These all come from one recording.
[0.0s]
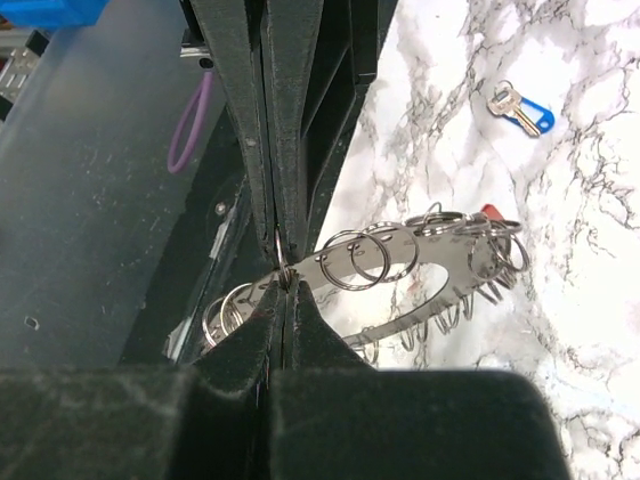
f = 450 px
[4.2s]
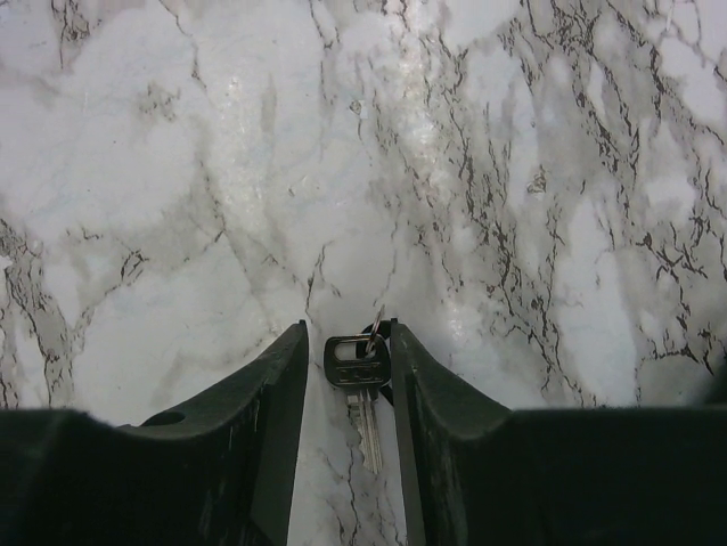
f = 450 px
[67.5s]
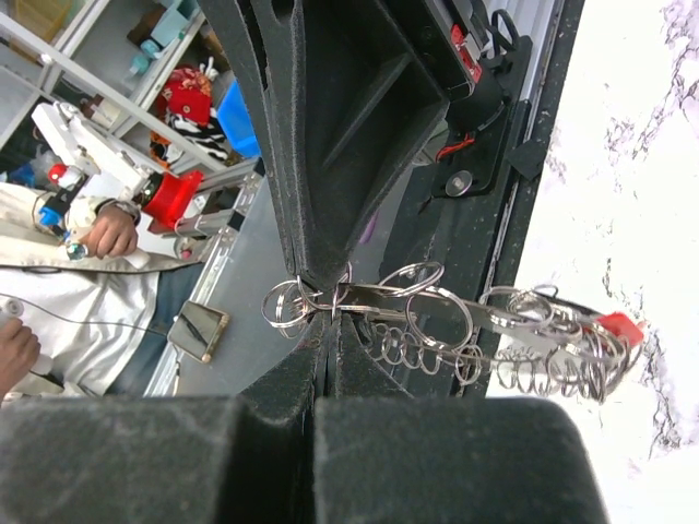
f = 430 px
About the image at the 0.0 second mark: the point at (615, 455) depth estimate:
269 millimeters
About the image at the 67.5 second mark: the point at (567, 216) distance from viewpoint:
337 millimeters
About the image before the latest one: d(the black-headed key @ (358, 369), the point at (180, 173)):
97 millimeters
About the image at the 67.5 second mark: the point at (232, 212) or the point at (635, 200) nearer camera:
The point at (635, 200)
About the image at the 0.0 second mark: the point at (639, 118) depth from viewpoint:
333 millimeters
